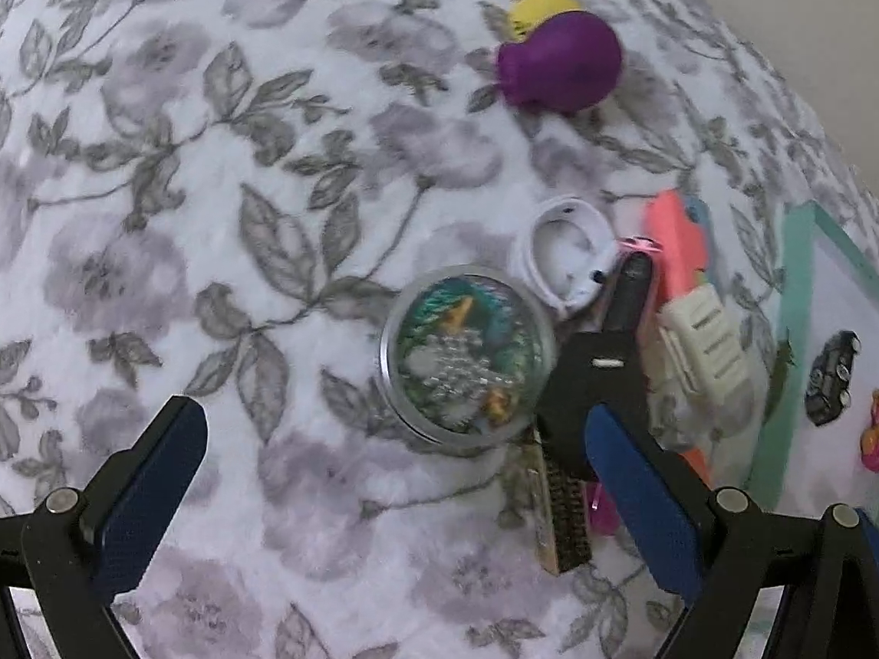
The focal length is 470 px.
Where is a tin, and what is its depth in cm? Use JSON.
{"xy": [465, 353], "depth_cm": 17.2}
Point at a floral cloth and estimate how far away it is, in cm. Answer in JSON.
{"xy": [89, 204], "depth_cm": 18.9}
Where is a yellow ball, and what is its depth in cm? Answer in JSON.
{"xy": [541, 12], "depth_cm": 22.1}
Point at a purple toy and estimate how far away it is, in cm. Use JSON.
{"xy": [558, 66], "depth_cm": 20.8}
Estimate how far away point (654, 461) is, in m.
0.078
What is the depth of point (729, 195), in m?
0.256
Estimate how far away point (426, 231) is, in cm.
21.2
